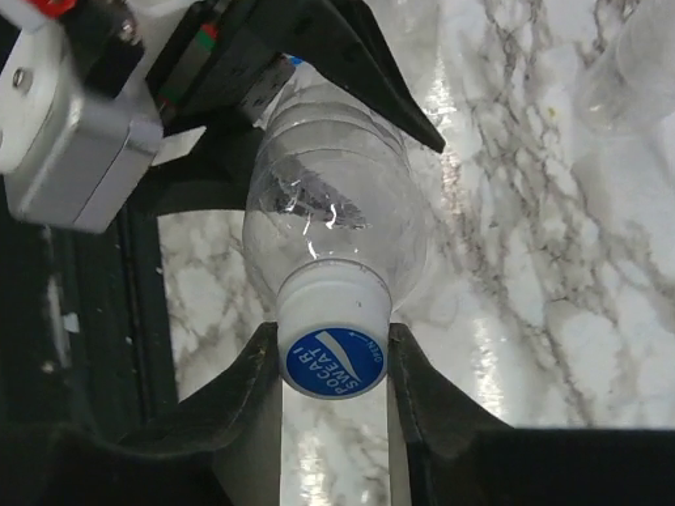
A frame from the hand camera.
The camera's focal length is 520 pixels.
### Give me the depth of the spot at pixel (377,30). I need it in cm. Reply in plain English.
Relative to the camera, the spot at pixel (377,30) sits at a depth of 24.6 centimetres.

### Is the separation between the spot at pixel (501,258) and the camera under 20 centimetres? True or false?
false

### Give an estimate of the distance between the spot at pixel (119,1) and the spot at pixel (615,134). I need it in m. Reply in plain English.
distance from the spot at pixel (119,1) to the spot at pixel (615,134) is roughly 0.364 metres

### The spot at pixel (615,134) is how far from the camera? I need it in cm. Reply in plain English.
From the lens, the spot at pixel (615,134) is about 37.7 centimetres away.

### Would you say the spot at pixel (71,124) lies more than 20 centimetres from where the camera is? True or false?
false

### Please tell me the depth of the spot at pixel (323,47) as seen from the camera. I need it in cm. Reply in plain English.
The distance from the camera to the spot at pixel (323,47) is 17.6 centimetres.

